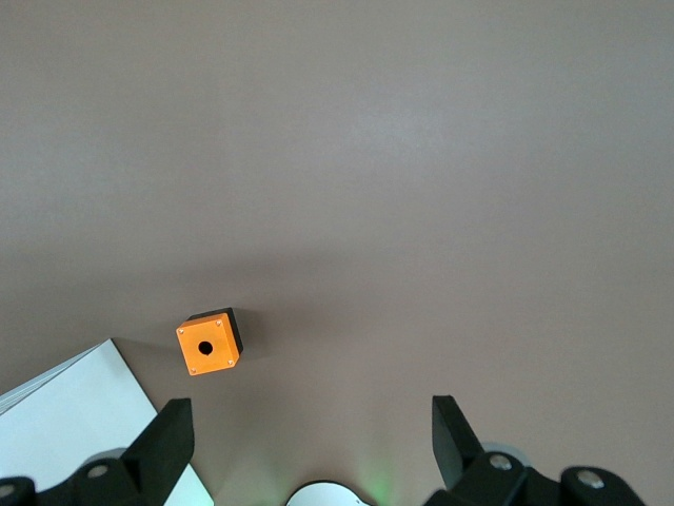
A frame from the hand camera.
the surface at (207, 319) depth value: 61.8 cm
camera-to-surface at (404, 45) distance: 59.6 cm
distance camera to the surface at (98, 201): 63.6 cm
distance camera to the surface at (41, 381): 58.5 cm
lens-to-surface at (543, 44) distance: 59.6 cm
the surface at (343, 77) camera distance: 60.4 cm
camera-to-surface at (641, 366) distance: 68.8 cm
